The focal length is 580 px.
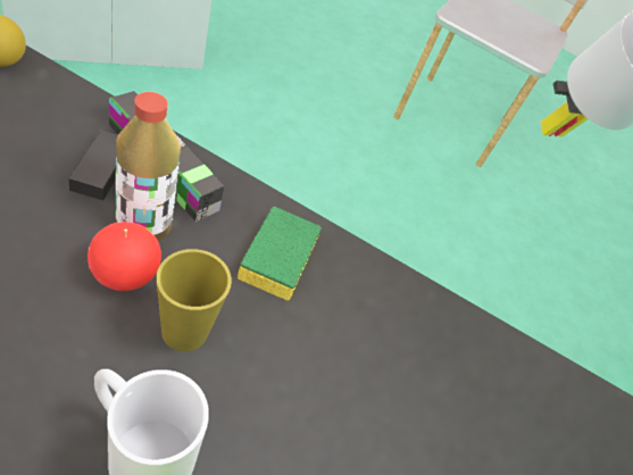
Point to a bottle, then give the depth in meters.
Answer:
(147,167), 0.574 meters

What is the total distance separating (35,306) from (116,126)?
0.270 metres

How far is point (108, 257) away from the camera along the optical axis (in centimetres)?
57.5

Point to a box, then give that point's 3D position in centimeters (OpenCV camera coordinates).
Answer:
(96, 168), at (-25.9, -8.1, 68.7)

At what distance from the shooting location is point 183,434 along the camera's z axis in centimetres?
54.2

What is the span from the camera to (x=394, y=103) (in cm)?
240.4

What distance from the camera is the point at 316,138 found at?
213.5cm

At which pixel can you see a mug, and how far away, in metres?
[152,432], 0.536 metres

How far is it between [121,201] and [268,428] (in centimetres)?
28.2

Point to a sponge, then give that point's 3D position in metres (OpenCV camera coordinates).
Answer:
(278,252), at (-0.043, 0.017, 0.669)

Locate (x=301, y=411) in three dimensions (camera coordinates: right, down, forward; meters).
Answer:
(-0.015, 0.175, 0.589)

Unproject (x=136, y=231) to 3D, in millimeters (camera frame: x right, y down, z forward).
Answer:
(-182, -7, 596)

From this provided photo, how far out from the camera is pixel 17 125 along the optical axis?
2.388 ft

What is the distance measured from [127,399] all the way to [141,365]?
102 millimetres

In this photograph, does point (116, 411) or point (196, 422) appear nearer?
point (116, 411)

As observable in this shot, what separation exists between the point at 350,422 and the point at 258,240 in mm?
225

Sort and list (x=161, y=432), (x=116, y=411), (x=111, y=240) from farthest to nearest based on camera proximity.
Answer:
(x=111, y=240) → (x=161, y=432) → (x=116, y=411)

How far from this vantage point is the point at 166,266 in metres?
0.547

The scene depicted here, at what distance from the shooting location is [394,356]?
65.8cm

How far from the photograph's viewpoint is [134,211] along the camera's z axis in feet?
2.050

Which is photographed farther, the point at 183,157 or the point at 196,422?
the point at 183,157
